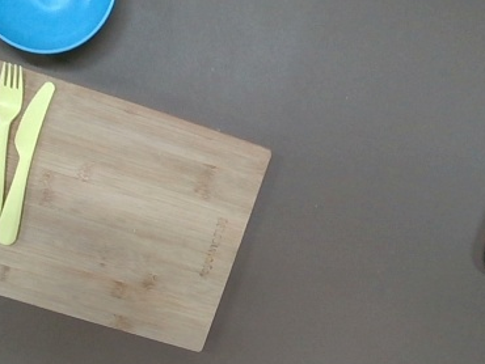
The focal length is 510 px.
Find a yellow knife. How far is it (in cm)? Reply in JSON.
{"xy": [28, 131], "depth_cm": 50.8}
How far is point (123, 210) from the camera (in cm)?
53.2
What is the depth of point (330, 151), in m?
0.538
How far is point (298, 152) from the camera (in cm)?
53.7
